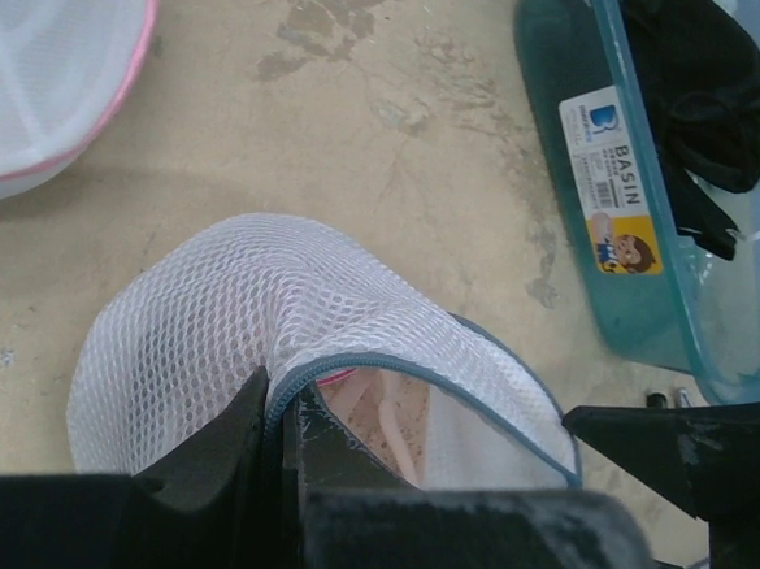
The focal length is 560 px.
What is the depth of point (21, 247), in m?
0.23
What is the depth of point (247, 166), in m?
0.29
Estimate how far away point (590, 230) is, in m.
0.39
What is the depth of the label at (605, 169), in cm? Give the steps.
Real size ≈ 12.4 cm
Endpoints: (586, 93), (632, 273)
Size in the image = sqrt((632 - 586)^2 + (273 - 93)^2) = 186 px
Distance from the camera = focal length * real size / size in the image = 560 * 12.4 / 186 = 37.3 cm
